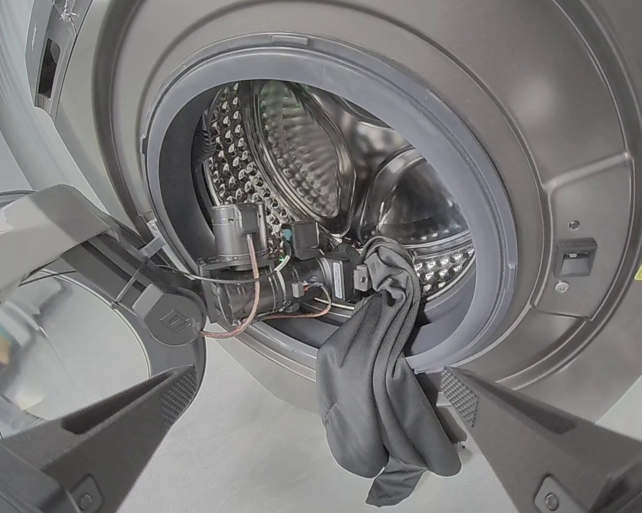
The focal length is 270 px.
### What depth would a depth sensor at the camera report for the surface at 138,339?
~28.8 centimetres

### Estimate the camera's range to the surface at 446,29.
~7.4 centimetres

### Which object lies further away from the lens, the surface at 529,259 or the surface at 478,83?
The surface at 529,259

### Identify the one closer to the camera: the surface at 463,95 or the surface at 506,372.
The surface at 463,95

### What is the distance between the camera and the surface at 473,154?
~10.2 centimetres

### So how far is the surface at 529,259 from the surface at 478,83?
~9.5 centimetres

